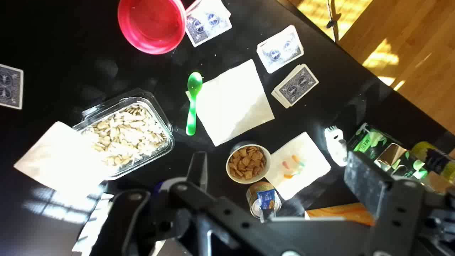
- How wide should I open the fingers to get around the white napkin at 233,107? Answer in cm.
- 16.7 cm, roughly.
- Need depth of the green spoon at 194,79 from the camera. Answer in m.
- It's 0.569 m away.
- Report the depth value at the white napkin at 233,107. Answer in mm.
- The camera is 623 mm from the white napkin at 233,107.
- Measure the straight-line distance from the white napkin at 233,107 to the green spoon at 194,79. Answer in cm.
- Roughly 11.4 cm.
